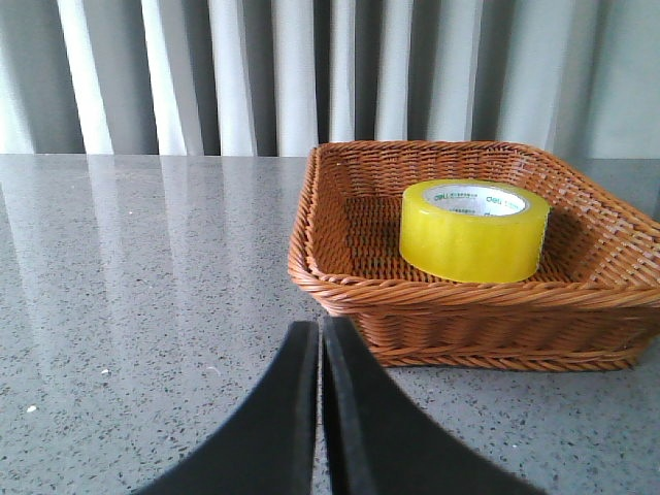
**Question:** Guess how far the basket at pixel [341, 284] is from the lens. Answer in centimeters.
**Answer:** 26 cm.

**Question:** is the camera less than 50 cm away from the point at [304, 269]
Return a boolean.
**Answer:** True

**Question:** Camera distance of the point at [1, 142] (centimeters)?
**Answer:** 78 cm.

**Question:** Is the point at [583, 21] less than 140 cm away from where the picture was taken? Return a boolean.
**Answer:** True

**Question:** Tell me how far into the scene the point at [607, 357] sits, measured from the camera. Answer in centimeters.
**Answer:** 29 cm.

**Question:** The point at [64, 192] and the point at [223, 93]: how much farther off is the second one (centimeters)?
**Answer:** 13 cm.

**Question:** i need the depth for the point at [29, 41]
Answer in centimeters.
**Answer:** 73 cm.

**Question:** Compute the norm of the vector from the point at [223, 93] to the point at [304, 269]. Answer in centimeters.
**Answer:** 54 cm.

